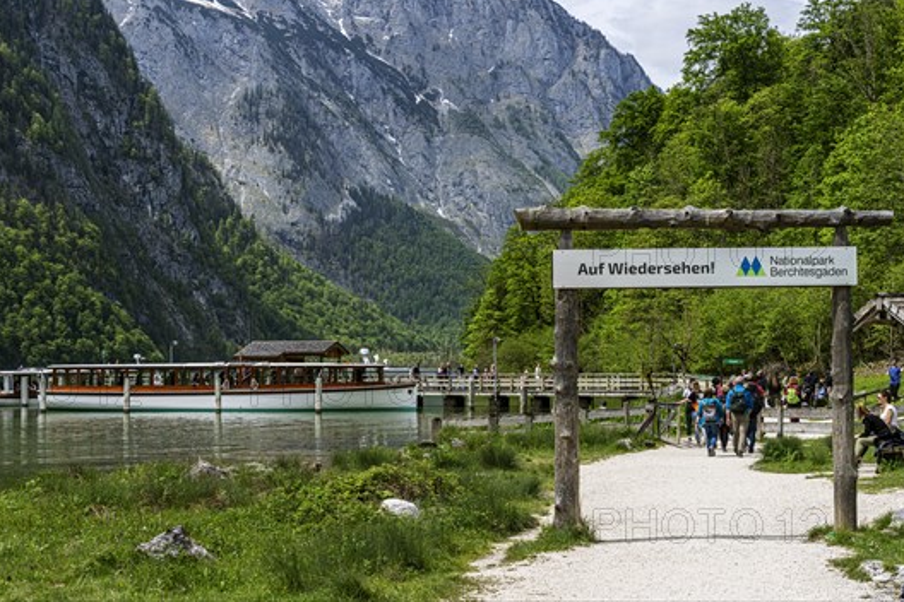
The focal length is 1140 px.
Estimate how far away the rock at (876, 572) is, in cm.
1203.1
